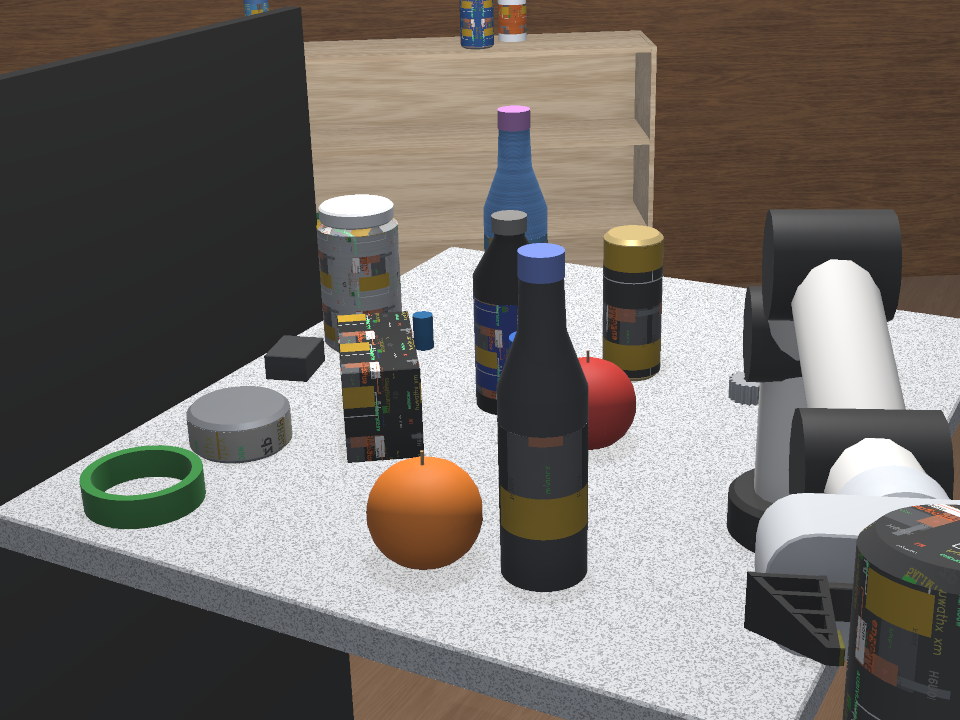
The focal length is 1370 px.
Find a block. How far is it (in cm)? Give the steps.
Pixel: (294, 358)
Endpoints: (264, 356), (324, 360)
Span in pixels = √((324 − 264)² + (360 − 356)²) = 60 px
Physical span ≈ 5.9 cm
Depth = focal length × physical span / span in pixels = 1370 × 5.9 / 60 = 134.7 cm
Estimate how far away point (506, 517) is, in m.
0.912
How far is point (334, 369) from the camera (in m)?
1.284
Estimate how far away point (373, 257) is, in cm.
127.4
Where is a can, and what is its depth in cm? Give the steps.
Pixel: (633, 299)
Endpoints: (603, 303), (661, 303)
Span in pixels = 661 − 603 = 58 px
Physical span ≈ 5.1 cm
Depth = focal length × physical span / span in pixels = 1370 × 5.1 / 58 = 120.5 cm
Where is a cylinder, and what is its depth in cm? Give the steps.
Pixel: (423, 330)
Endpoints: (423, 311), (423, 350)
Span in pixels = 350 − 311 = 39 px
Physical span ≈ 3.8 cm
Depth = focal length × physical span / span in pixels = 1370 × 3.8 / 39 = 133.5 cm
